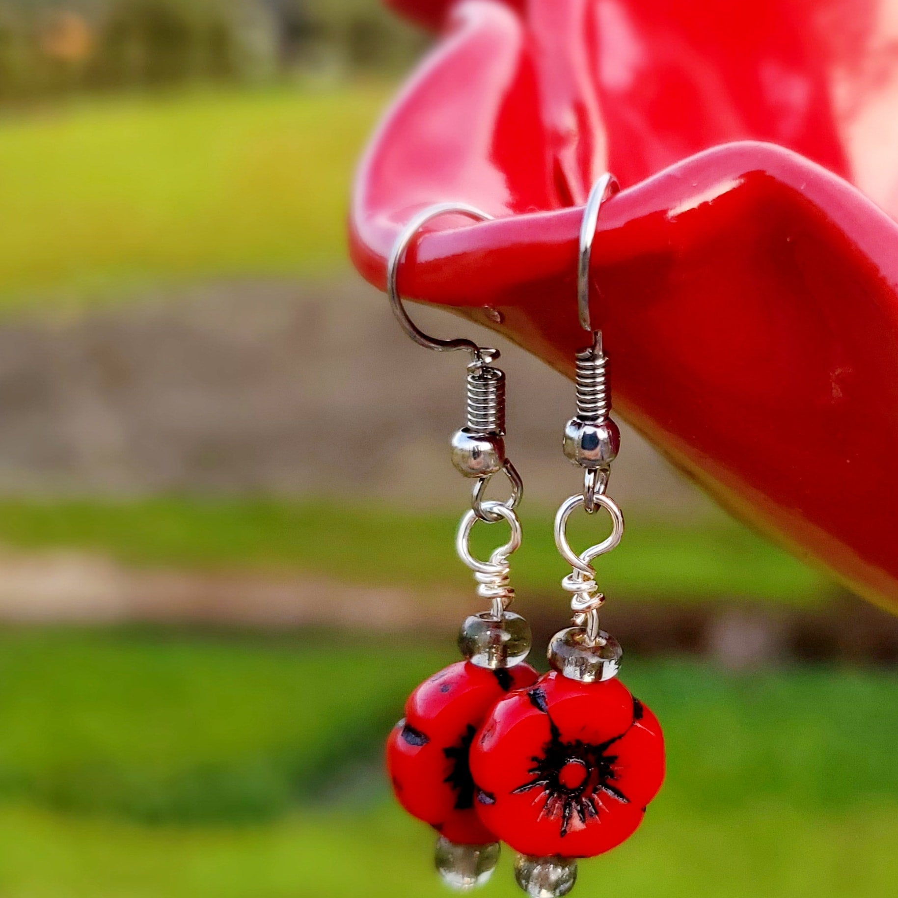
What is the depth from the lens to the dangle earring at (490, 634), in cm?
14.7
